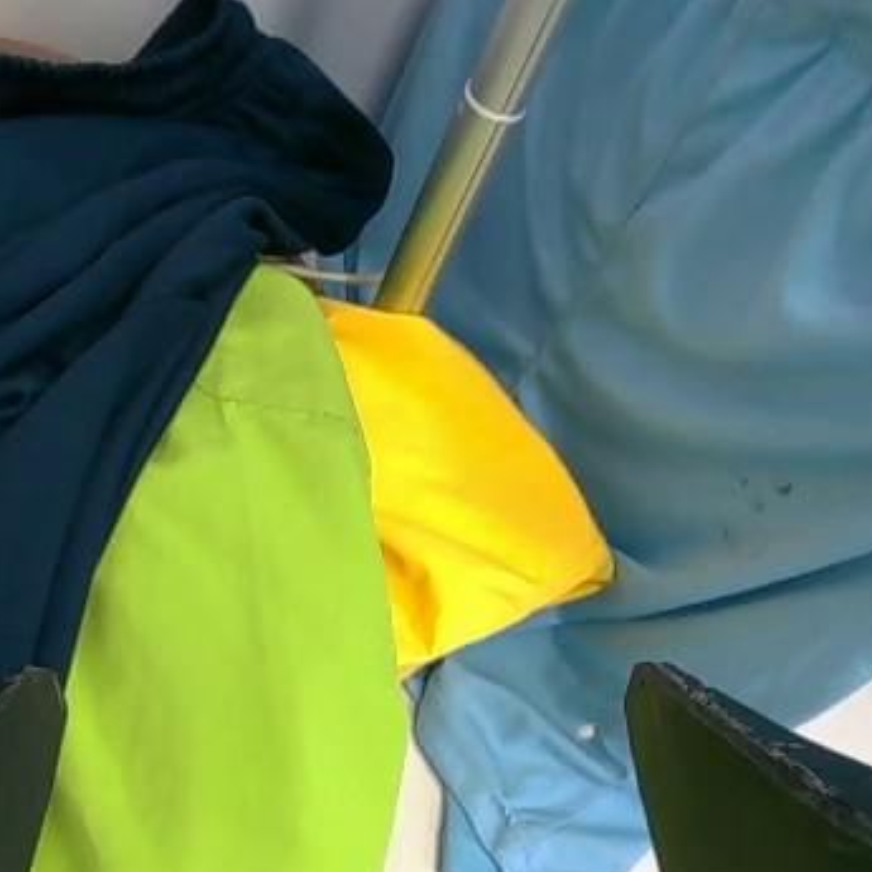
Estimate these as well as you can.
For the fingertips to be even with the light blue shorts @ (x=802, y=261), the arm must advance 22 cm.
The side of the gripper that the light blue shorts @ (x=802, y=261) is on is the right.
